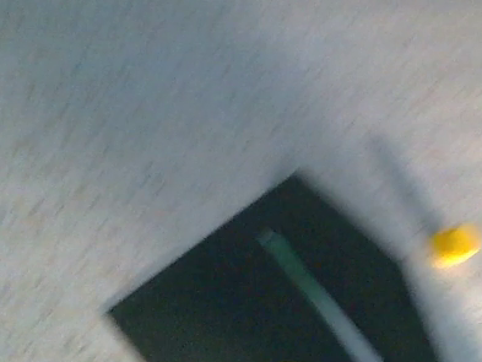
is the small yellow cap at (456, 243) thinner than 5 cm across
yep
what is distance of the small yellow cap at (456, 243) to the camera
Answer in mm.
approx. 356 mm
